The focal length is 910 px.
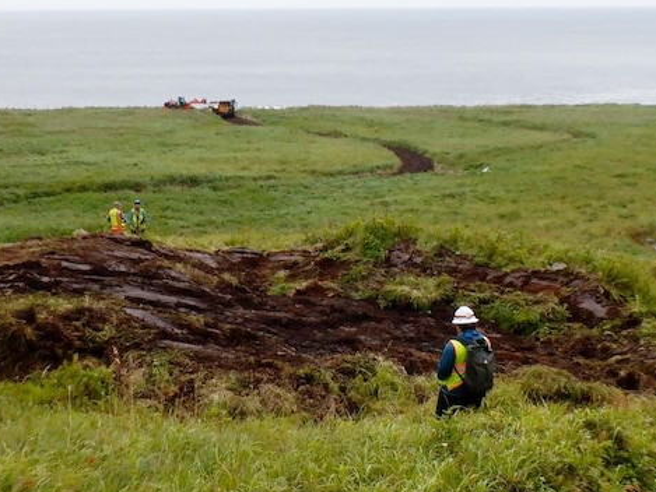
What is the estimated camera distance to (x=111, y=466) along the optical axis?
8.65 m

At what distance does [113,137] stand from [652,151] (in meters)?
34.3

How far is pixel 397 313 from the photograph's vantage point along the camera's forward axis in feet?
63.6

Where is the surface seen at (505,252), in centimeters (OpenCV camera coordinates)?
(446, 17, 2281)

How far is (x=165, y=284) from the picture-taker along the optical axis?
19.1m

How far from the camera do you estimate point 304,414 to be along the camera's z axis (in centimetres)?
1247

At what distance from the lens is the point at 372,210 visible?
39.7m

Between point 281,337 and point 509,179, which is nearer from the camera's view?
point 281,337

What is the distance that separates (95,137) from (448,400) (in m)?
50.5

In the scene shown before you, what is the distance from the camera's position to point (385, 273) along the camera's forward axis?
2160 centimetres

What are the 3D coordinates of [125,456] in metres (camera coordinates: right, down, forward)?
(-2.00, 2.09, 9.02)

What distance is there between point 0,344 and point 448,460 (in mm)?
7702

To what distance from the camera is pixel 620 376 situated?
50.4 ft

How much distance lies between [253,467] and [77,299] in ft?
26.4

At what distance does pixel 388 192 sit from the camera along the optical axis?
44.6m

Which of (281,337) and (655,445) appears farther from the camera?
(281,337)

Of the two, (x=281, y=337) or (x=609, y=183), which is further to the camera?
(x=609, y=183)

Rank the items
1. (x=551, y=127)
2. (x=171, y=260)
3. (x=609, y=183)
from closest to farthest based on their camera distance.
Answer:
(x=171, y=260) < (x=609, y=183) < (x=551, y=127)

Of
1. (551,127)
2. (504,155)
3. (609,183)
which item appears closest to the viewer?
(609,183)

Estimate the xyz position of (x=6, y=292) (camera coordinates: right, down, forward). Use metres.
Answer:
(-5.90, 0.87, 16.81)

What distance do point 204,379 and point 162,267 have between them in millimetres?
7235

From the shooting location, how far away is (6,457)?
27.3ft

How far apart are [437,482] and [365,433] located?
1.95 m
